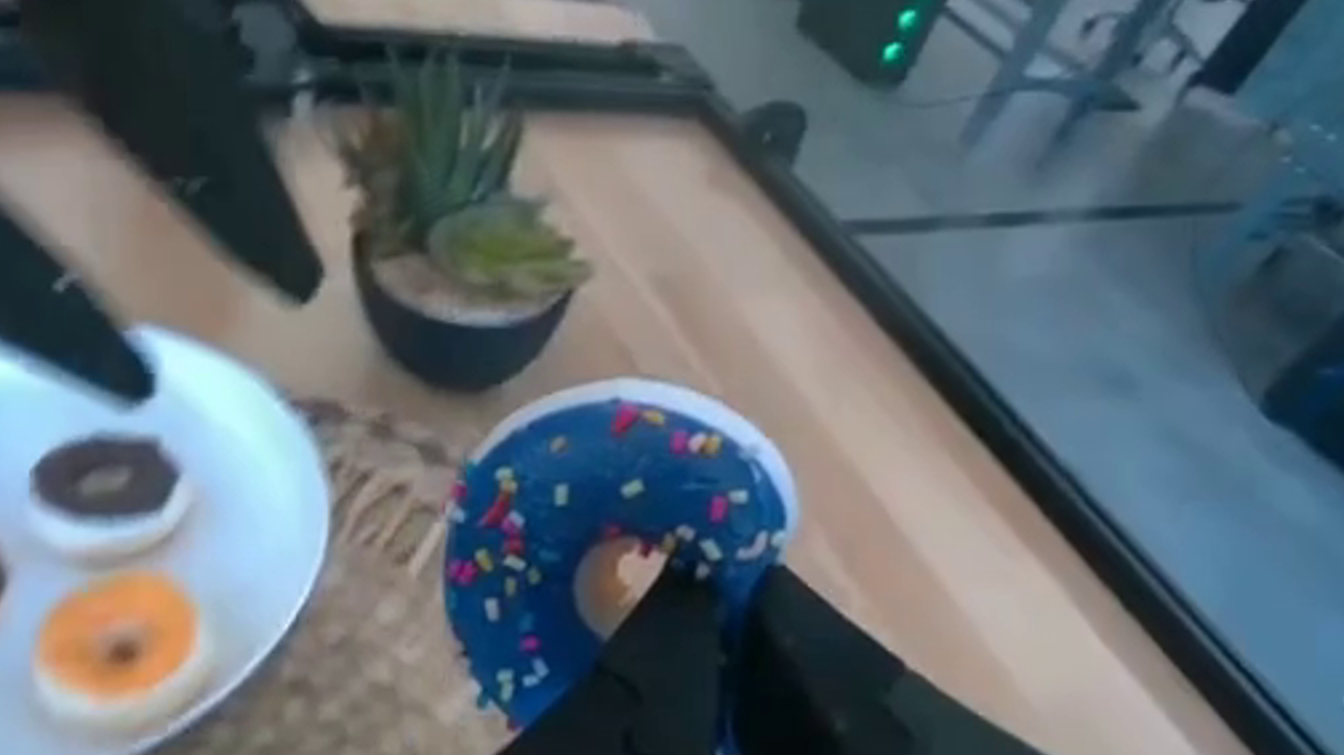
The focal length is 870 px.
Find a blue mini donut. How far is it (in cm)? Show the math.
Location: (628, 457)
Endpoints: (447, 603), (775, 448)
Size in the image = sqrt((775 - 447)**2 + (603 - 448)**2) = 363 px
True size ~ 4.5 cm
Depth = focal length * true size / size in the image = 870 * 4.5 / 363 = 10.8 cm
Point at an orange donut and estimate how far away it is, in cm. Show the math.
Location: (118, 654)
Endpoints: (121, 574), (121, 726)
Size in the image = 726 - 574 = 152 px
True size ~ 4.9 cm
Depth = focal length * true size / size in the image = 870 * 4.9 / 152 = 28.0 cm
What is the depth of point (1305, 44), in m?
3.87
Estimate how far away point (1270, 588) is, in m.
2.00
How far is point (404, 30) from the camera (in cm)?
62.3
